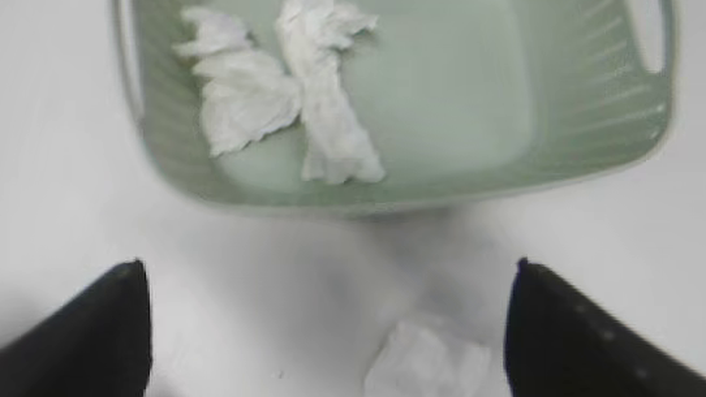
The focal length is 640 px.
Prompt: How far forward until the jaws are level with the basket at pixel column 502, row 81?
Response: ~0.248 m

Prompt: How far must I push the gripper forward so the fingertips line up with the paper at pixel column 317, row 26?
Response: ~0.249 m

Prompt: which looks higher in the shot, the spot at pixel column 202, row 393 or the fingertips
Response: the fingertips

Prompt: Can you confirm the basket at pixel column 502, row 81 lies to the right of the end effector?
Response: yes

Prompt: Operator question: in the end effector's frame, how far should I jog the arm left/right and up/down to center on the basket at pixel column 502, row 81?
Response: 0.103 m to the right, 0.027 m down

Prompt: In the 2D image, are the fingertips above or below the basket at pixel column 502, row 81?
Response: below

